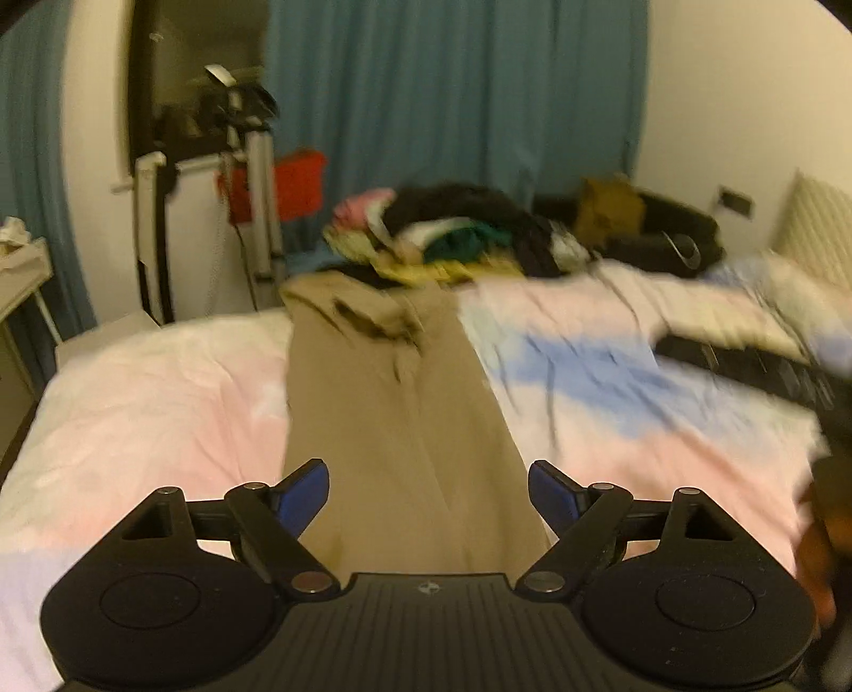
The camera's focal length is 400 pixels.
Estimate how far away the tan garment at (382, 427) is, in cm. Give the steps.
Physical span ≈ 20.5 cm
Edges: (291, 429), (505, 426)
Span in the image = √((505 - 291)² + (429 - 426)²) = 214 px
Depth = focal length × physical span / span in the image = 400 × 20.5 / 214 = 38.3 cm
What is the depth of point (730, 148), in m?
1.10
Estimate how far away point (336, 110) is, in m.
1.21
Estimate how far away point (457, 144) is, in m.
1.40
